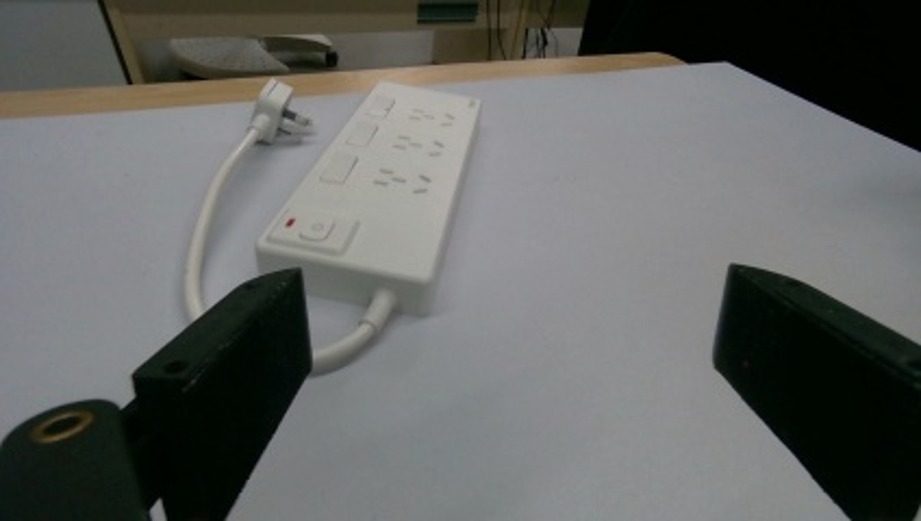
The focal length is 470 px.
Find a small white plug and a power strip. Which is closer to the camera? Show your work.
Small white plug: at (272, 120), depth ≈ 31.8 cm
Power strip: at (359, 229), depth ≈ 23.9 cm
Depths: 23.9 < 31.8
Answer: power strip
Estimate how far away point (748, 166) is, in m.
0.41
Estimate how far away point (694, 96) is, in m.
0.52
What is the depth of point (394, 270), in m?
0.22
